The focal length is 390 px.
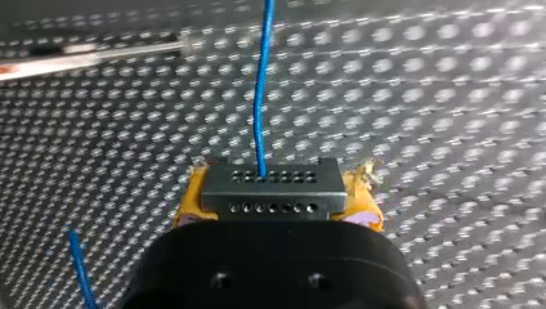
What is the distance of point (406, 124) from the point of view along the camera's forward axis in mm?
272

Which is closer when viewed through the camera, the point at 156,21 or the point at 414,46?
the point at 414,46

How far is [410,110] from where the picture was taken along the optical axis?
0.881 ft

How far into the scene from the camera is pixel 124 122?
36.6 centimetres

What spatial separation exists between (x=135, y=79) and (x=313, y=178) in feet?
0.906

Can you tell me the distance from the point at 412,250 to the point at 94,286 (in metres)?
0.377

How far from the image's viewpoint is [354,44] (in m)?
0.266

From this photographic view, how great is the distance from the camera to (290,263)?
0.077 meters

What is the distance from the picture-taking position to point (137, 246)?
1.376ft

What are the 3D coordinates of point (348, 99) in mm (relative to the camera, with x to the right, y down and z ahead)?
(53, -47, 281)

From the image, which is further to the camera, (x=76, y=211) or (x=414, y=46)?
(x=76, y=211)

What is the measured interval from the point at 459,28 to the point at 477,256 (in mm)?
164

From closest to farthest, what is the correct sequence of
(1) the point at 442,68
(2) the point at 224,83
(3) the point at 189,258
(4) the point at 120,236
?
(3) the point at 189,258, (1) the point at 442,68, (2) the point at 224,83, (4) the point at 120,236

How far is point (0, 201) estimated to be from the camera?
1.594 feet

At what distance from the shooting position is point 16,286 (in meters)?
0.545

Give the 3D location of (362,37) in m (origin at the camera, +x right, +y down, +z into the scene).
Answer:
(0.059, -0.086, 0.263)

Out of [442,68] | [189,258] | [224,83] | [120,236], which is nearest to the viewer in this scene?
[189,258]

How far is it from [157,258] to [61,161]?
396mm

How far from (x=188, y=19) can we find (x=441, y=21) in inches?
7.23

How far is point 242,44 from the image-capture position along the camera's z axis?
29.5cm

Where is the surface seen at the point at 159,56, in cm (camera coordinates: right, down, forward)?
(-9.7, -9.2, 32.6)

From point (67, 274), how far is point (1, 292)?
0.170 metres

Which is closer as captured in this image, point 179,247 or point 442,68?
point 179,247
